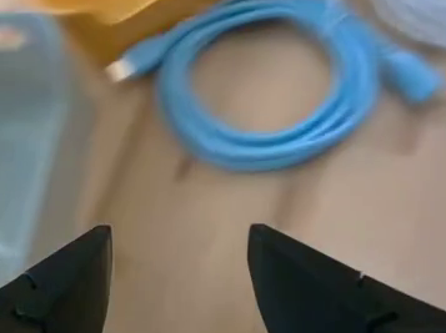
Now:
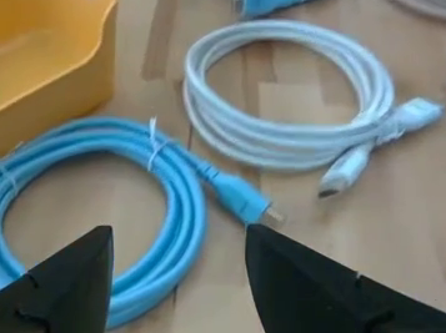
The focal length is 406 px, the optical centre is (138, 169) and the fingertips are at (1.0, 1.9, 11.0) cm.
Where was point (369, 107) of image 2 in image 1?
out of view
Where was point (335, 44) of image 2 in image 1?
out of view
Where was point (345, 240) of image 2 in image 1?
out of view
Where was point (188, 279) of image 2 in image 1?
[347, 141]
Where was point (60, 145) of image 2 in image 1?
[240, 11]
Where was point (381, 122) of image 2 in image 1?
out of view
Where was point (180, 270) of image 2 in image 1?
[341, 132]
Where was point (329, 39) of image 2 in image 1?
out of view
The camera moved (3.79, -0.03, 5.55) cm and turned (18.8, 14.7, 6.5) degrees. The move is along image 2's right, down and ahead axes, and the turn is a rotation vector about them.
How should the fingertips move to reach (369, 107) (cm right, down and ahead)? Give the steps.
Same point in image 1: out of view, so can't triangulate
Depth by eye ≈ 26.8 cm
Right of the camera ≈ 15.4 cm
Down from the camera ≈ -4.1 cm
Offset = (right, down, depth) - fingertips = (15.4, -4.1, 26.8) - (1.0, 1.9, 11.0) = (14.4, -6.0, 15.8) cm
Is that point where the fingertips would close? no
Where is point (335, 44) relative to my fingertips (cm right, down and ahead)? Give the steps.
Same point in image 1: out of view, so can't triangulate
Depth by eye ≈ 30.5 cm
Right of the camera = (x - centre x) · depth / focal length = (335 - 138) · 30.5 / 406 = 14.8 cm
Down from the camera = (y - centre y) · depth / focal length = (44 - 169) · 30.5 / 406 = -9.4 cm
Offset = (right, down, depth) - fingertips = (14.8, -9.4, 30.5) - (1.0, 1.9, 11.0) = (13.8, -11.3, 19.5) cm
Is that point where the fingertips would close? no
